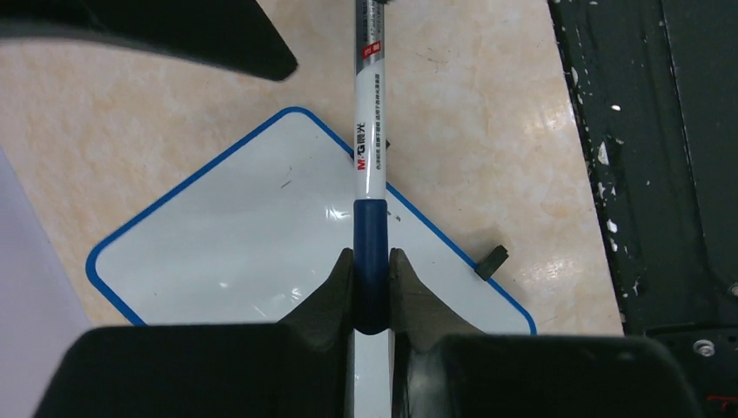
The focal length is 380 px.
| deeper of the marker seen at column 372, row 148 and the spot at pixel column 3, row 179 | The spot at pixel column 3, row 179. |
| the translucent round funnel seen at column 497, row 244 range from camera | Not in the image. |
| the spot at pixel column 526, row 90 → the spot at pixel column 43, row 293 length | 69.8 cm. |
